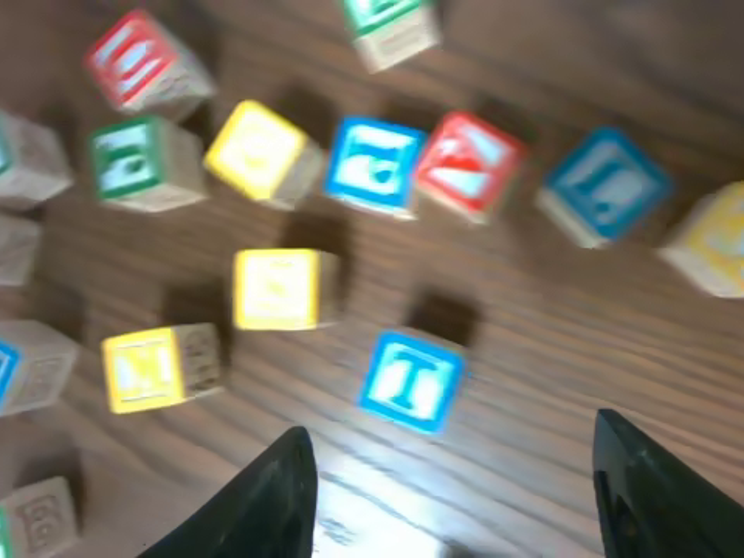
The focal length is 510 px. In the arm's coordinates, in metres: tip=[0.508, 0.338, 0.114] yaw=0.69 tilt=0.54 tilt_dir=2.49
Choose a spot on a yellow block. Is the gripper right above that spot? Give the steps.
Yellow block: pixel (259, 144)
Where the gripper would land: (476, 387)
Offset right in the picture ≈ -0.081 m
Offset up in the picture ≈ 0.094 m
Picture right, in the arm's axes = (cos(yaw), sin(yaw)) = (cos(0.69), sin(0.69)) = (0.771, 0.637)
Picture up, in the arm's axes = (-sin(yaw), cos(yaw)) = (-0.637, 0.771)
Move = offset right * picture right + offset up * picture up = -0.081 * (0.771, 0.637) + 0.094 * (-0.637, 0.771) = (-0.122, 0.021) m
Goal = tip + move = (0.508, 0.338) + (-0.122, 0.021) = (0.386, 0.359) m
Length of the move = sqrt((-0.122)^2 + 0.021^2) = 0.124 m
Lined up (within 0.02 m)? 0.124 >= 0.02, so no
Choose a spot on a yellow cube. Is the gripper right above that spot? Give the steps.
Yellow cube: pixel (282, 278)
Where the gripper would land: (476, 387)
Offset right in the picture ≈ -0.071 m
Offset up in the picture ≈ 0.043 m
Picture right, in the arm's axes = (cos(yaw), sin(yaw)) = (cos(0.69), sin(0.69)) = (0.771, 0.637)
Picture up, in the arm's axes = (-sin(yaw), cos(yaw)) = (-0.637, 0.771)
Move = offset right * picture right + offset up * picture up = -0.071 * (0.771, 0.637) + 0.043 * (-0.637, 0.771) = (-0.082, -0.012) m
Goal = tip + move = (0.508, 0.338) + (-0.082, -0.012) = (0.426, 0.326) m
Length of the move = sqrt((-0.082)^2 + (-0.012)^2) = 0.083 m
Lined up (within 0.02 m)? 0.083 >= 0.02, so no
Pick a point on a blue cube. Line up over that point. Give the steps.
Blue cube: pixel (417, 363)
Where the gripper would land: (476, 387)
Offset right in the picture ≈ -0.019 m
Offset up in the picture ≈ 0.012 m
Picture right, in the arm's axes = (cos(yaw), sin(yaw)) = (cos(0.69), sin(0.69)) = (0.771, 0.637)
Picture up, in the arm's axes = (-sin(yaw), cos(yaw)) = (-0.637, 0.771)
Move = offset right * picture right + offset up * picture up = -0.019 * (0.771, 0.637) + 0.012 * (-0.637, 0.771) = (-0.022, -0.003) m
Goal = tip + move = (0.508, 0.338) + (-0.022, -0.003) = (0.486, 0.335) m
Length of the move = sqrt((-0.022)^2 + (-0.003)^2) = 0.022 m
Lined up before the move (within 0.02 m)? 0.022 >= 0.02, so no
